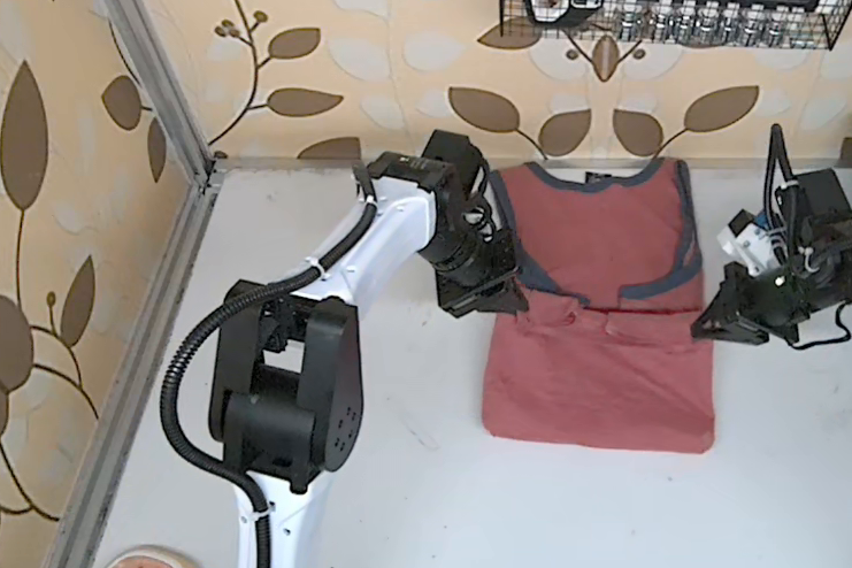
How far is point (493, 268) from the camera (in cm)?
88.9
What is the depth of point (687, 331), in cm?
95.1
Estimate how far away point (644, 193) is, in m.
1.195
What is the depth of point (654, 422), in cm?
94.2
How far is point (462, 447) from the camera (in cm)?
95.0
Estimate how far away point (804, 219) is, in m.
0.807
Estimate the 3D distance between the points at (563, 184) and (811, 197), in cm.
45.7
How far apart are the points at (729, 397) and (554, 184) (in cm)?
39.3
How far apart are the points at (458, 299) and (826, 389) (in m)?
0.450
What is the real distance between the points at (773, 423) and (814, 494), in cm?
8.8
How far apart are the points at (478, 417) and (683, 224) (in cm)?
39.7
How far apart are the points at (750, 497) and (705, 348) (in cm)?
16.7
